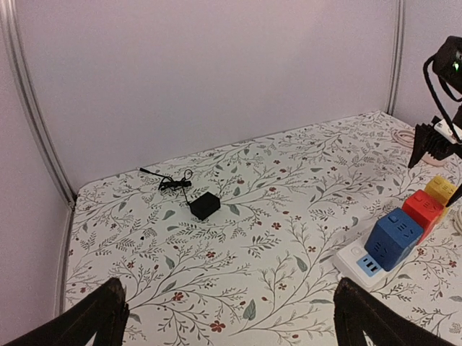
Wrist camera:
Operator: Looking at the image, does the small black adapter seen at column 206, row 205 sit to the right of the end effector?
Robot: no
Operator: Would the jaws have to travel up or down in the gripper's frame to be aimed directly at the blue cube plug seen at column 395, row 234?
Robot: down
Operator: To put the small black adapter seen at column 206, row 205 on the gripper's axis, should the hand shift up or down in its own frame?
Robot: down
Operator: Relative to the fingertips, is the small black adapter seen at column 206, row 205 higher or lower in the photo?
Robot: higher
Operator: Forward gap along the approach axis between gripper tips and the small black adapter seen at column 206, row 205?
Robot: 32.3 cm
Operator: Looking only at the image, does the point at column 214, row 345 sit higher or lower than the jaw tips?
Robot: lower
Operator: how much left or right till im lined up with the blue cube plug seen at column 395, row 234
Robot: right by 22.2 cm
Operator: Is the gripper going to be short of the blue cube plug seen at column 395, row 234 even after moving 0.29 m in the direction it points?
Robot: no
